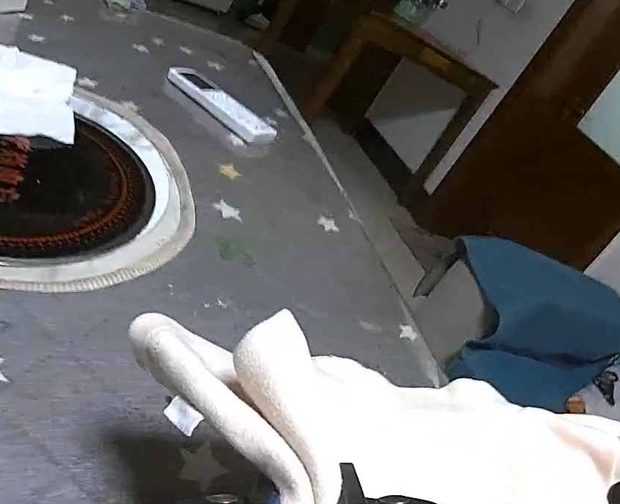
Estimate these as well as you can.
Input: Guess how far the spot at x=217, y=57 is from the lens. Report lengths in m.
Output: 0.81
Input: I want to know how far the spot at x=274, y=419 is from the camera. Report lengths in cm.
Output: 15
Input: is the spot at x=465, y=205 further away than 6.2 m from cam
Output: No
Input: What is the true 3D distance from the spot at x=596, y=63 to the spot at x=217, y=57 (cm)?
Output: 205
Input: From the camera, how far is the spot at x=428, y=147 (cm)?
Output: 268
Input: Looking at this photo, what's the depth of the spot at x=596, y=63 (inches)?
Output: 85
